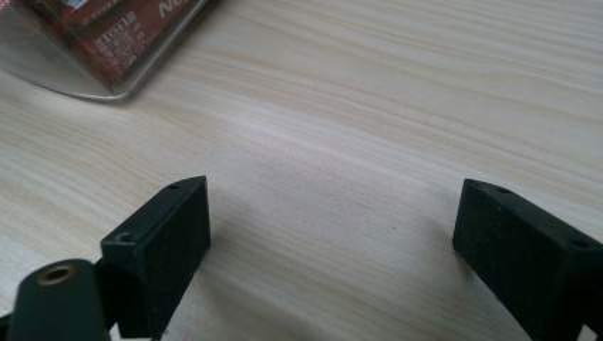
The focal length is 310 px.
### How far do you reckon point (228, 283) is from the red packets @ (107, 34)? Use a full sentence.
The segment joining point (228, 283) and the red packets @ (107, 34) has a length of 9.7 cm.

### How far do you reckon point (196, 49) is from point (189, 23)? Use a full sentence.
The segment joining point (196, 49) and point (189, 23) has a length of 2.0 cm.

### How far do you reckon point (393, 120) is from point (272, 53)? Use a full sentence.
The segment joining point (393, 120) and point (272, 53) has a length of 6.4 cm.

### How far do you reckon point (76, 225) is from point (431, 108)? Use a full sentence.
The segment joining point (76, 225) and point (431, 108) has a length of 14.1 cm.

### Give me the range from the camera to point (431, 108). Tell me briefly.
The image puts point (431, 108) at a depth of 12.9 cm.

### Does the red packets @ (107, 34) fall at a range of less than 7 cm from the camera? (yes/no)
No.

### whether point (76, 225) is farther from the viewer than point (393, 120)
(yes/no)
No.

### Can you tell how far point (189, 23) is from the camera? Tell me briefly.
The distance from the camera to point (189, 23) is 15.5 cm.

